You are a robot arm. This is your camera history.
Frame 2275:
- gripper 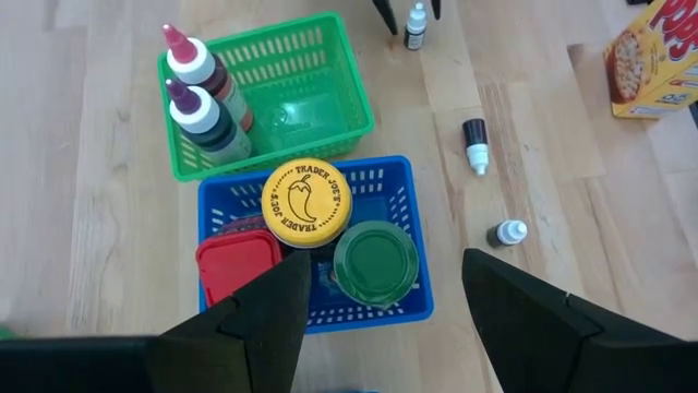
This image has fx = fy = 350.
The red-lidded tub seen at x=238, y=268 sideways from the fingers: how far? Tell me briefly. Roughly 2.9 inches left for the red-lidded tub seen at x=238, y=268.
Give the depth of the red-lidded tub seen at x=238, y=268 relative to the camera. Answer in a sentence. That's 7.7 inches.
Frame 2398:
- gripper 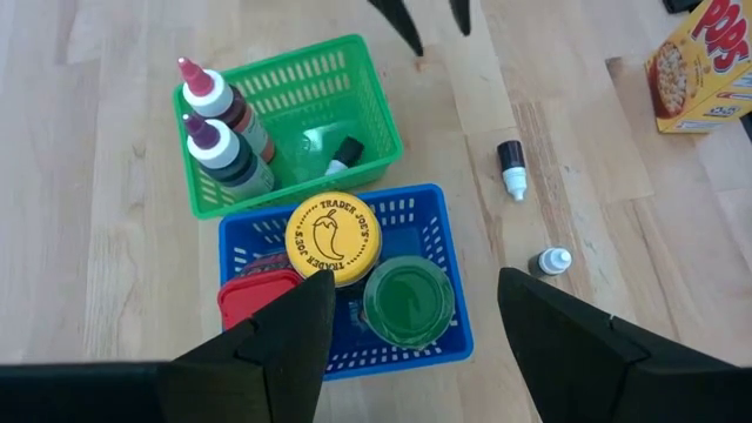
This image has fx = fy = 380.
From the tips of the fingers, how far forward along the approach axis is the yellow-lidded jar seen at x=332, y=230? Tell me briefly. About 3.3 inches, forward only.
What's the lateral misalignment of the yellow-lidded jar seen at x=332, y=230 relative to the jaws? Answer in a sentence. It comes to 1.4 inches left.
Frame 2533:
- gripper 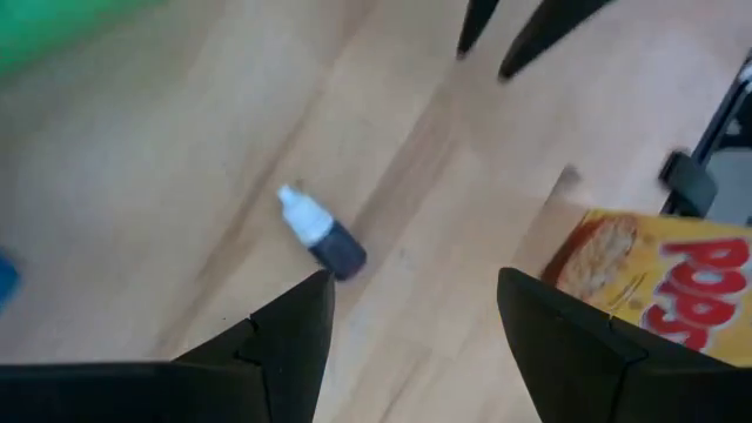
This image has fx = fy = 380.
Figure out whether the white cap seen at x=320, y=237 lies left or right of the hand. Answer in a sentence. Pretty sure it's left.
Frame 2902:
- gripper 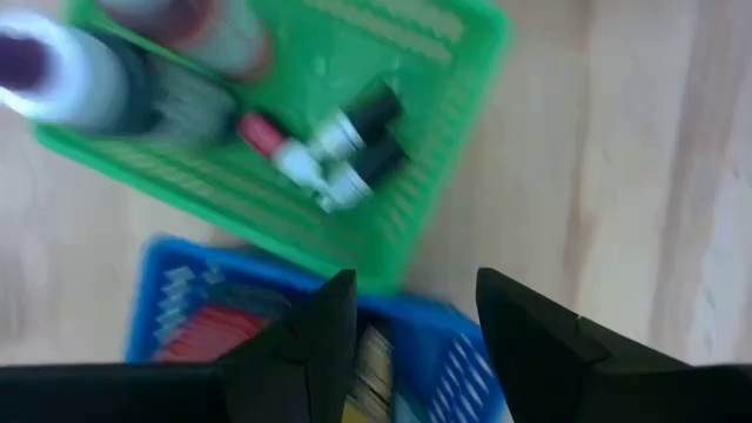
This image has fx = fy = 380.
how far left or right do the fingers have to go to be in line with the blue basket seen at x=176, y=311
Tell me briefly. Around 3.8 inches left.
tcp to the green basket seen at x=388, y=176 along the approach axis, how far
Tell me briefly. Something like 3.2 inches.
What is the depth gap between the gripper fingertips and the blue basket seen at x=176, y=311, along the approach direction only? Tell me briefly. About 1.7 inches.
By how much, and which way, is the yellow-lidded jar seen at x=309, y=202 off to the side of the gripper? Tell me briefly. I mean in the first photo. 1.3 inches left, approximately.
